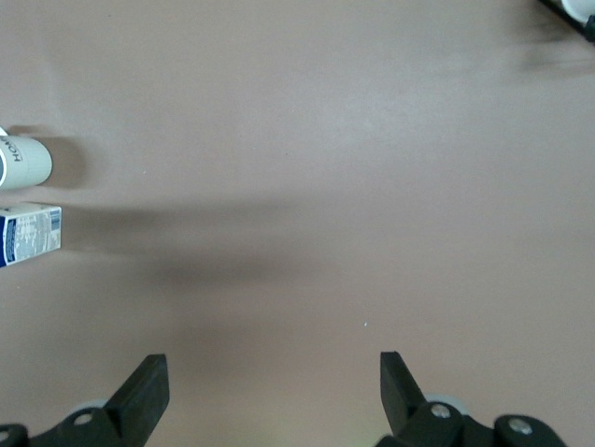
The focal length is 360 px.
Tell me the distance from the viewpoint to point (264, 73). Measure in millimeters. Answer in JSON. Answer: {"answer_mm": 542}
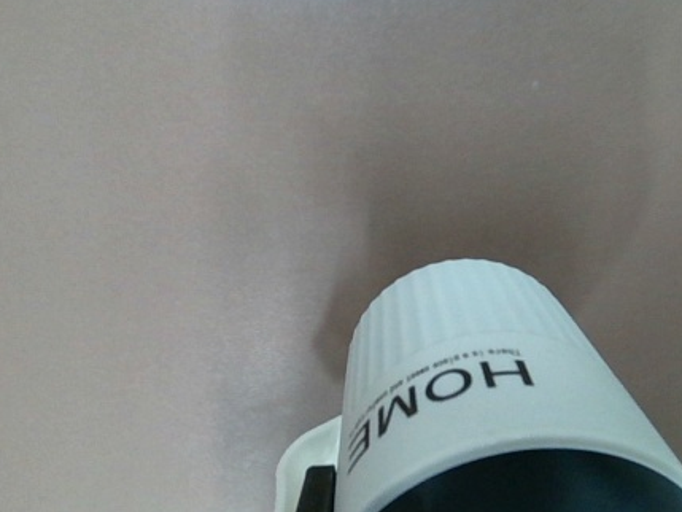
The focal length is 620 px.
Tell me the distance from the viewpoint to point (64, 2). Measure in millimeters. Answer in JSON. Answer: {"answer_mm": 201}
